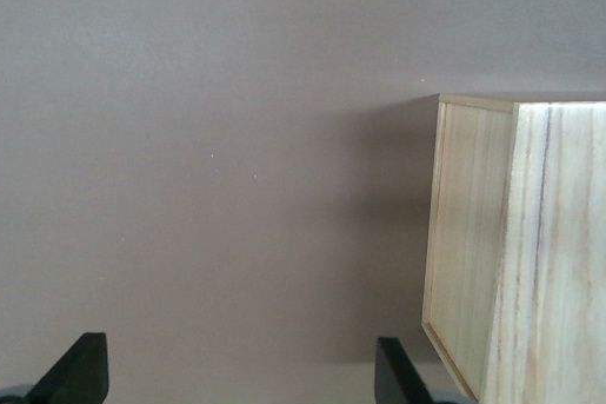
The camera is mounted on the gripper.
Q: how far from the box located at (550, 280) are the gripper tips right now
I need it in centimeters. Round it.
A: about 40 centimeters
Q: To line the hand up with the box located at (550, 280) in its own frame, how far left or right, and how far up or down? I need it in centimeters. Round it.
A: right: 28 centimeters, down: 5 centimeters
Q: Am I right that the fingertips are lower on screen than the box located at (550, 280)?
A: yes
